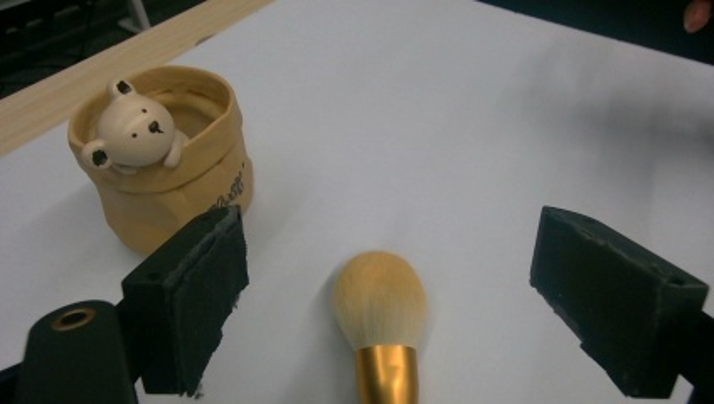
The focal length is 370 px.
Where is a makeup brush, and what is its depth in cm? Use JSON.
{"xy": [379, 295], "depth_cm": 17.3}
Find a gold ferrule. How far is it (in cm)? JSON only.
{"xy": [388, 376], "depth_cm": 16.0}
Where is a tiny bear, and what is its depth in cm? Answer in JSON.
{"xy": [140, 138], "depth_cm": 13.8}
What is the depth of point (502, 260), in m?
0.232
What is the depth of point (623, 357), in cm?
7.1
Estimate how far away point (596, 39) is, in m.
0.431
